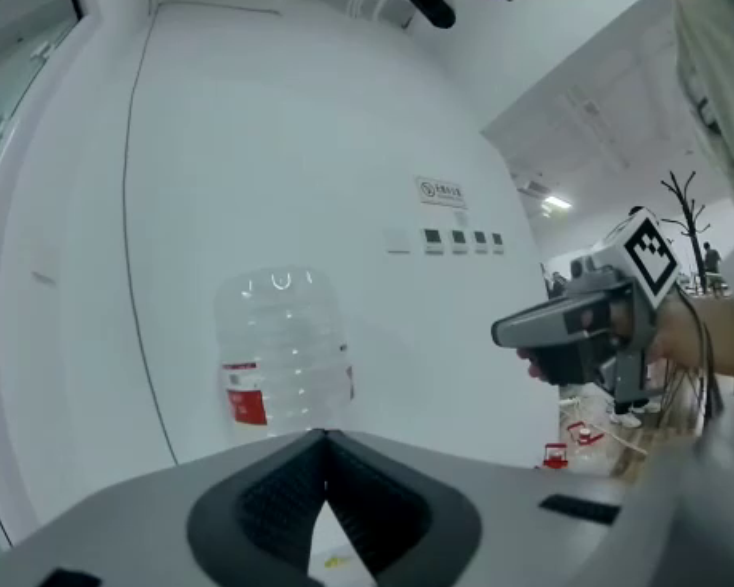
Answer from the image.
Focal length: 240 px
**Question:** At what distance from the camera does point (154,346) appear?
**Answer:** 41.6 cm

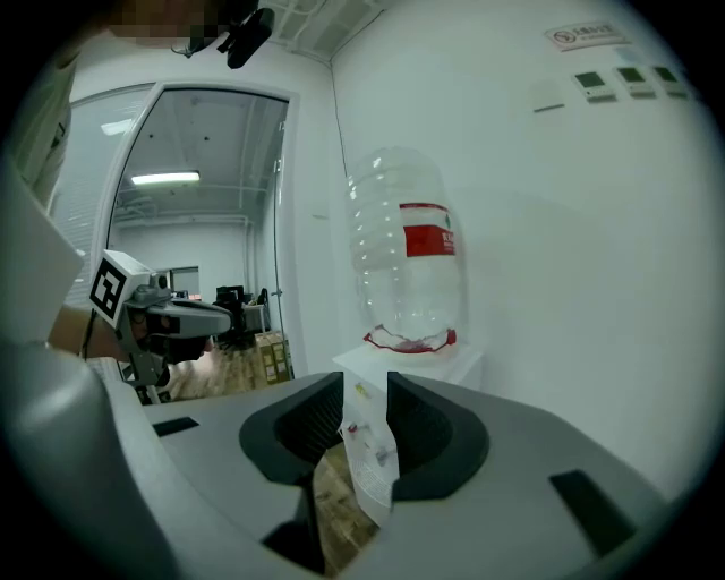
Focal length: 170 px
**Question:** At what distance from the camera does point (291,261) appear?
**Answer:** 81.3 cm

